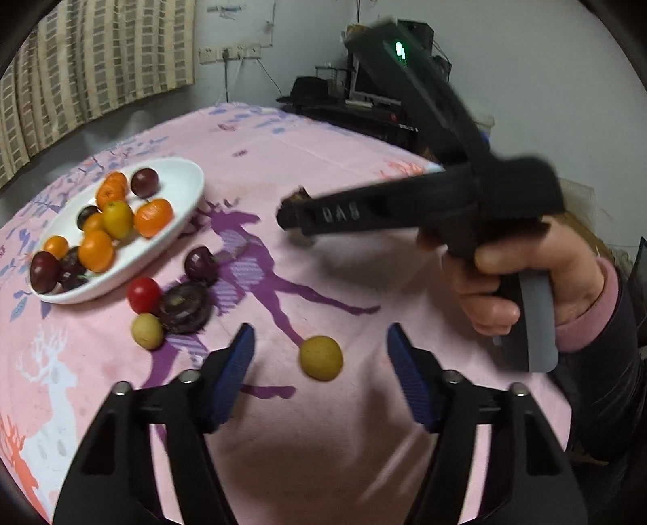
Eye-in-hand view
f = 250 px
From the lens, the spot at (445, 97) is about 72 mm away.
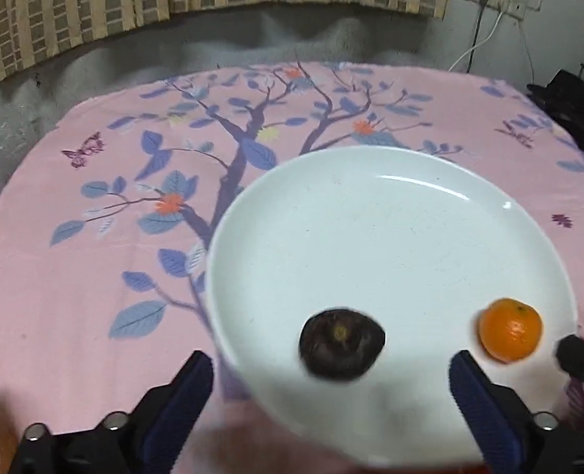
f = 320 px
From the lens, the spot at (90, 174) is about 309 mm away.
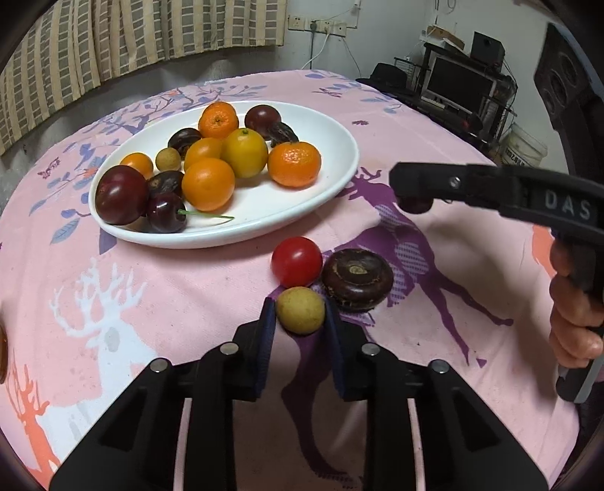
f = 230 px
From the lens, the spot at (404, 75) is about 878 mm away.
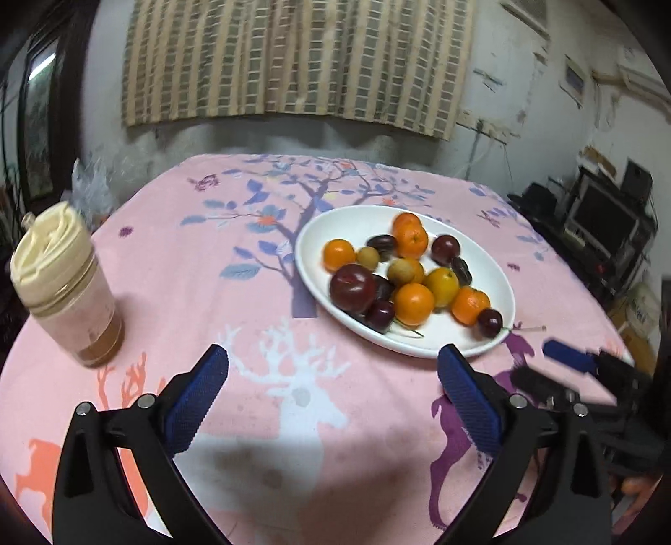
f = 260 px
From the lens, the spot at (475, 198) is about 582 mm away.
